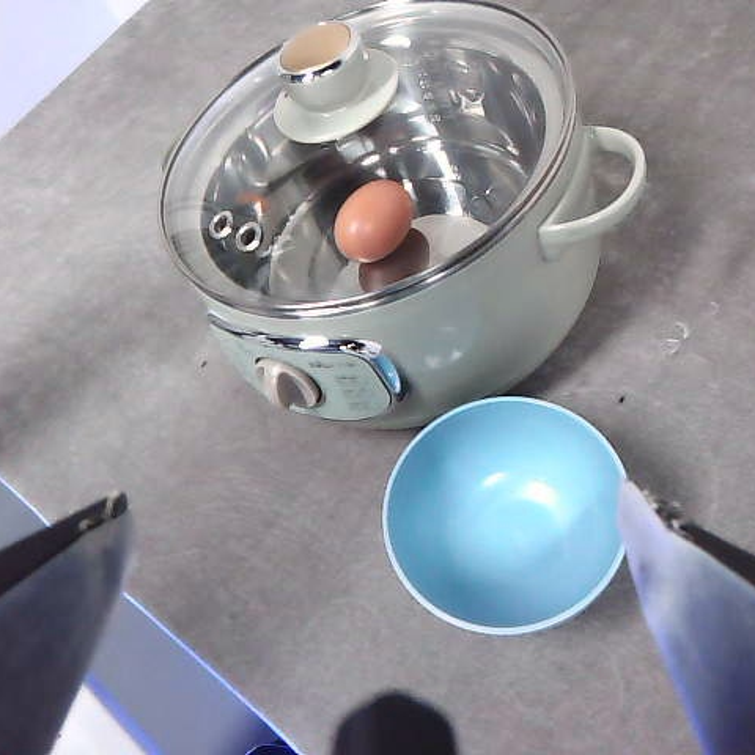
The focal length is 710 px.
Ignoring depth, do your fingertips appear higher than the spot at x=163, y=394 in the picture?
nope
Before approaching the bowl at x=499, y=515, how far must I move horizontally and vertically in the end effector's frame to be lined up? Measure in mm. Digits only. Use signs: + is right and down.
+65, +141
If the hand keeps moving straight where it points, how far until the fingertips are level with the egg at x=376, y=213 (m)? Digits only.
0.320
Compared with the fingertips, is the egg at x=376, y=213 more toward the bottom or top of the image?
top
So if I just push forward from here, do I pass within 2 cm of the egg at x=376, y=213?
yep
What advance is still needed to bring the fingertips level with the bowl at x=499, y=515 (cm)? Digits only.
22.2
